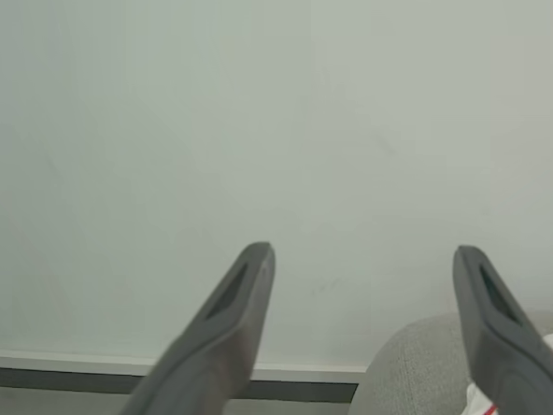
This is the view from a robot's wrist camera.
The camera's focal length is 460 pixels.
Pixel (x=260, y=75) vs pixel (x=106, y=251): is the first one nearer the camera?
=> Yes
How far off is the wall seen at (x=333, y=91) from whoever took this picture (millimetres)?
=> 575mm.
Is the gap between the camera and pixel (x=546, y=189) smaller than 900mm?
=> Yes
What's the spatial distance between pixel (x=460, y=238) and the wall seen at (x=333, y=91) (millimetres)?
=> Roughly 272mm in a straight line.
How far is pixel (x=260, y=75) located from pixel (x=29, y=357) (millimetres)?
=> I'd say 561mm.
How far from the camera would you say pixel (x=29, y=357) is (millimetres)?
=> Roughly 769mm.
